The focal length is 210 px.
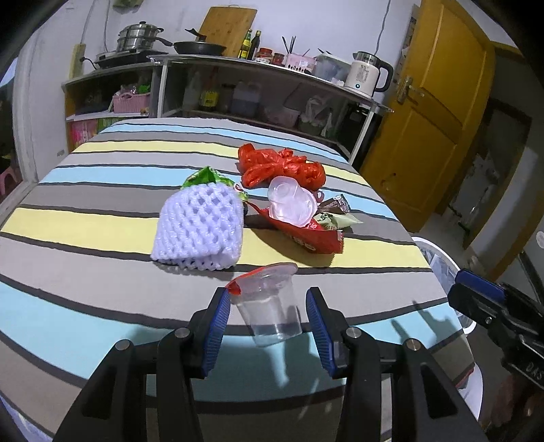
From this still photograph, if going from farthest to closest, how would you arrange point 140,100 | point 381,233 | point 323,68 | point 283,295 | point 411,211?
point 411,211 → point 323,68 → point 140,100 → point 381,233 → point 283,295

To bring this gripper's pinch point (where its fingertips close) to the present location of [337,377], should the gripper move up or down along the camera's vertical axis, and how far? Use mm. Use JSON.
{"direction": "down", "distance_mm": 18}

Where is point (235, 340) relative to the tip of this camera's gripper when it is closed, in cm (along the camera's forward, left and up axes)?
(-1.2, 2.1, -2.9)

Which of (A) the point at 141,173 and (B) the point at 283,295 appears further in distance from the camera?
(A) the point at 141,173

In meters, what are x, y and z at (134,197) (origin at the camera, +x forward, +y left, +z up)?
(0.188, 0.145, 0.044)

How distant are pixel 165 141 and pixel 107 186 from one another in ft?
0.513

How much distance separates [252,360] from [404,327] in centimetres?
14.2

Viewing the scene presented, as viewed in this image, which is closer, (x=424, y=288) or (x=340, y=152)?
(x=424, y=288)

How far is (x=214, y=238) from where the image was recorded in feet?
0.411

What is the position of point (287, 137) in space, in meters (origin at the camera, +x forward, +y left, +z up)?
(0.452, -0.041, 0.236)

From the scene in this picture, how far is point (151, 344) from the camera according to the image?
0.069 metres

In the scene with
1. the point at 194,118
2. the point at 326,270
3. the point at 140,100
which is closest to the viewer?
the point at 326,270

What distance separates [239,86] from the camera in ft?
3.105

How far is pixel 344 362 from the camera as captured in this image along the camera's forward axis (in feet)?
0.209

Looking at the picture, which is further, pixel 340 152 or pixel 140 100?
pixel 340 152

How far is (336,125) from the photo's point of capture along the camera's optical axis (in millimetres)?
1168

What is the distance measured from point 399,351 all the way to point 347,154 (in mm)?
1132

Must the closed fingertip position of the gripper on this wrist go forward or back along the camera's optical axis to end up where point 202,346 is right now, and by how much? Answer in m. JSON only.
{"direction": "back", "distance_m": 0.060}

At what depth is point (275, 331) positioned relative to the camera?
12.4 centimetres

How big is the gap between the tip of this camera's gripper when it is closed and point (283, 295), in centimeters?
1.0

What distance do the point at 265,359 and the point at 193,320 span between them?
0.054 m

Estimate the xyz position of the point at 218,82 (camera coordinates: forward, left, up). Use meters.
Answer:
(0.952, 0.301, 0.913)

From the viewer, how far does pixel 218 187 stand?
133 mm

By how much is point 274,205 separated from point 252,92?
3.645ft

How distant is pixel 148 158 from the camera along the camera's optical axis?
250mm

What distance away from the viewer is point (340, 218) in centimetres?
22.3

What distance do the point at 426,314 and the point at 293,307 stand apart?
165 millimetres
